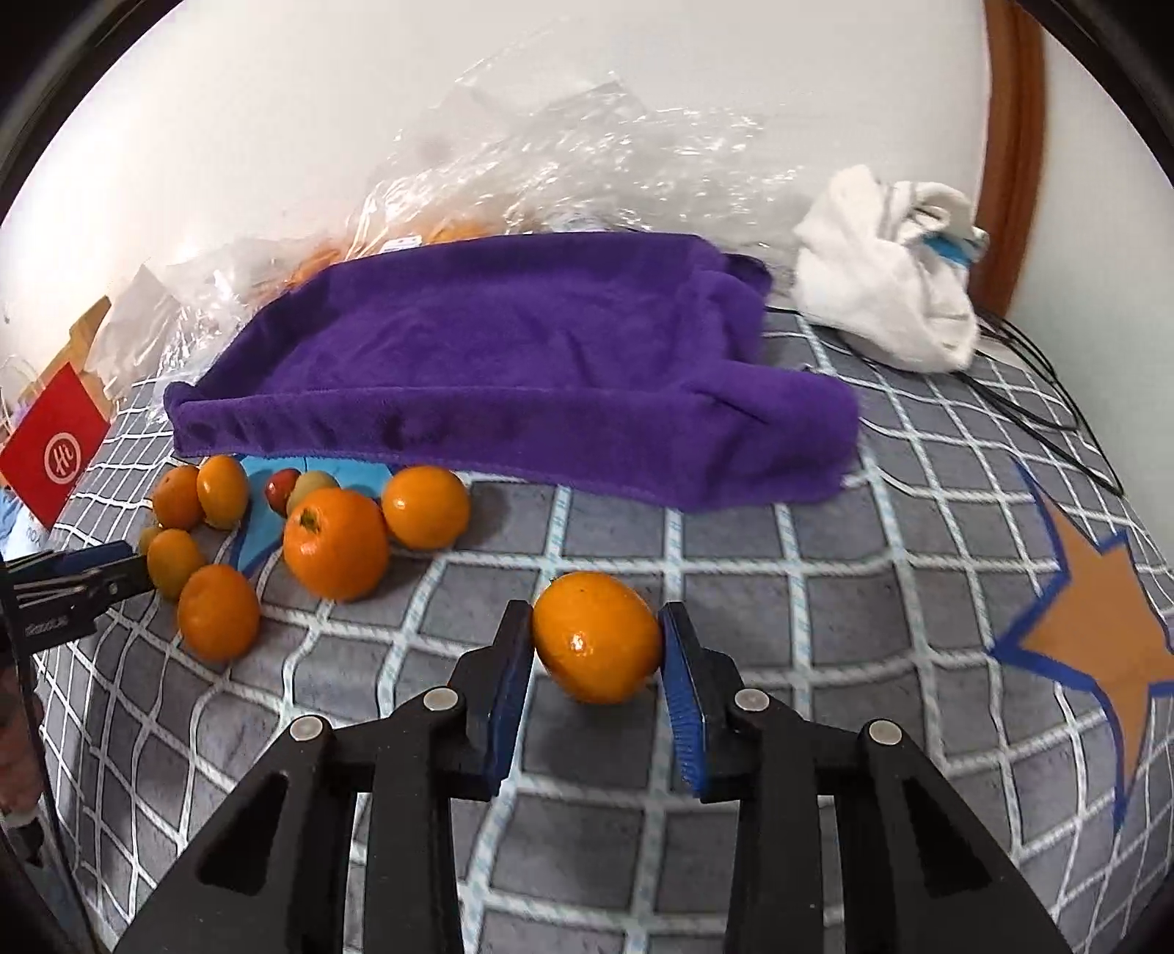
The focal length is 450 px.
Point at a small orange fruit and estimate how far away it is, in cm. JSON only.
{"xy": [596, 637], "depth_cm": 9.9}
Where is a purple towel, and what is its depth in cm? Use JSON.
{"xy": [588, 359], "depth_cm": 23.3}
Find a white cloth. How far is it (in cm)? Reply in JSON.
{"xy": [870, 279], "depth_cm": 19.8}
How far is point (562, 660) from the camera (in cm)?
10.1
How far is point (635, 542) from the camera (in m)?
0.16
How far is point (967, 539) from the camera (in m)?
0.14
